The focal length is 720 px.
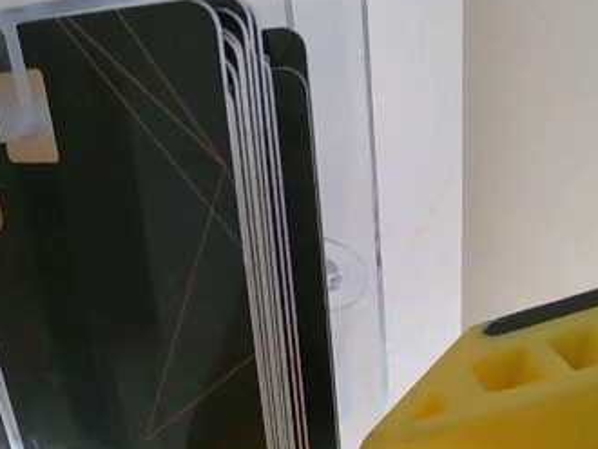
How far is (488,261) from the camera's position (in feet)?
2.101

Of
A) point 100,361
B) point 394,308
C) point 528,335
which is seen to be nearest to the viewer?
point 100,361

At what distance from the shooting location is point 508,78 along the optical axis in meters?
0.590

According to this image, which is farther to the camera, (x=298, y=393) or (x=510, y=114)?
(x=510, y=114)

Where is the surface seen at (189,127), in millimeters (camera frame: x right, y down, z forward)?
(-12, -10, 76)

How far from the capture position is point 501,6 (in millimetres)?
575

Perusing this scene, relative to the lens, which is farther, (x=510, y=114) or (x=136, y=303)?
(x=510, y=114)

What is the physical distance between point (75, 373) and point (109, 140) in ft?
0.119

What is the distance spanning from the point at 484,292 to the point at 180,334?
592mm

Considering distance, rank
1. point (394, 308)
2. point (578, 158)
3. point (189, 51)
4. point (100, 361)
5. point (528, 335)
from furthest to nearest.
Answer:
1. point (578, 158)
2. point (394, 308)
3. point (528, 335)
4. point (100, 361)
5. point (189, 51)

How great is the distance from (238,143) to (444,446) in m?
0.062

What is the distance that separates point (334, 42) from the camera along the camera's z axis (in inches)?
13.37

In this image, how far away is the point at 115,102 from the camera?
0.079m

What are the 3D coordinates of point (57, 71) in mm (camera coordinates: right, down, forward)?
(-28, -18, 81)

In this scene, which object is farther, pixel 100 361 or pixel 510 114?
pixel 510 114

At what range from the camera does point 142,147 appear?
0.260 ft

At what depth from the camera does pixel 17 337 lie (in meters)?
0.100

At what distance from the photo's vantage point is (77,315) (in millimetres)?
93

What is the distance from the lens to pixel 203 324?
0.084 m

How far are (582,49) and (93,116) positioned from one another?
55.0 centimetres

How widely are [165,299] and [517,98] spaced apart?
1.803 feet

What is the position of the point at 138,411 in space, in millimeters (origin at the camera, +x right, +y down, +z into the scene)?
(-22, 26, 94)
